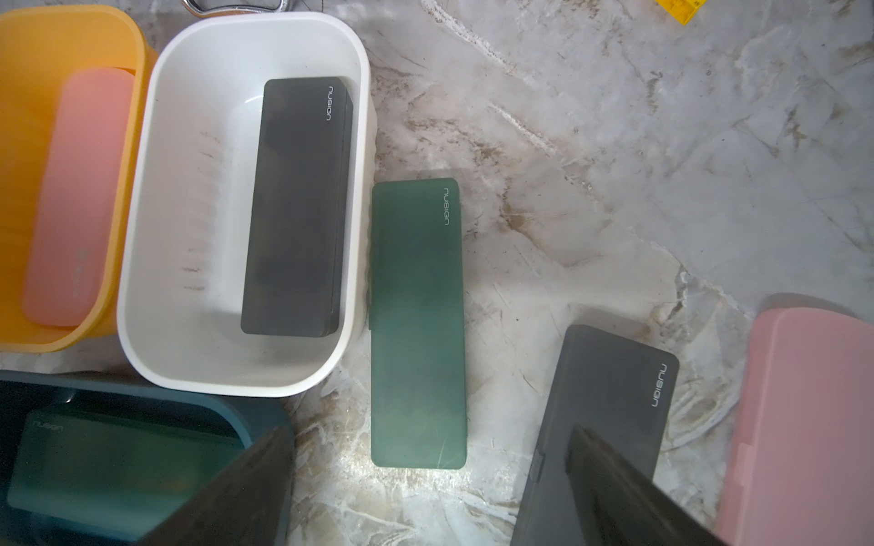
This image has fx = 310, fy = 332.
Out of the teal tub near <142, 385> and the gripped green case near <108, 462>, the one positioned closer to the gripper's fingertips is the teal tub.
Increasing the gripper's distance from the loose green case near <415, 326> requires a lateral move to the right.
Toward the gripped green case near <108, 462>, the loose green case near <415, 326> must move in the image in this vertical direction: down.
